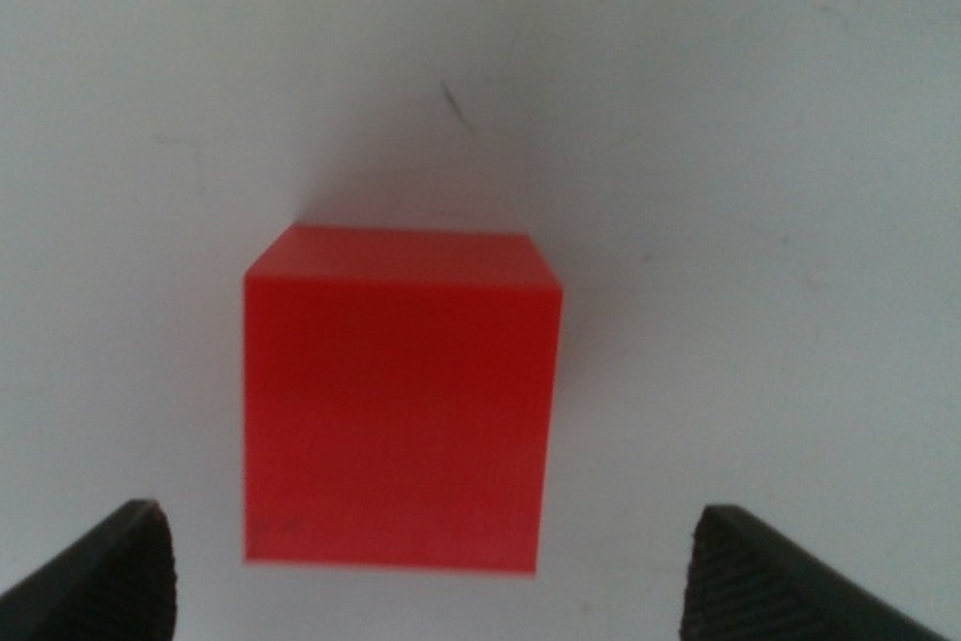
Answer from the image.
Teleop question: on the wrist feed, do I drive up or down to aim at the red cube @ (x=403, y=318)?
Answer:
up
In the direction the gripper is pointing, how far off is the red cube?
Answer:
2.9 centimetres
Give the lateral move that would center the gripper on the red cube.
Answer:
left by 0.4 centimetres
